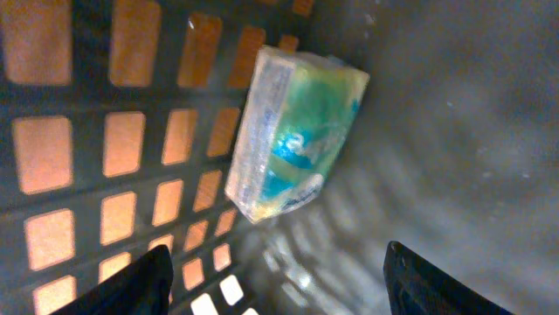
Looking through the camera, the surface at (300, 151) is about 0.12 m away.
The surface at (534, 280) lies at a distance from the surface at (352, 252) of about 0.08 m.
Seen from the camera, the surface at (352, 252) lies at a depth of 0.16 m.
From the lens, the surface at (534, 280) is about 0.11 m away.
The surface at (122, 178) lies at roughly 0.11 m from the camera.
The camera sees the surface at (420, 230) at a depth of 0.13 m.
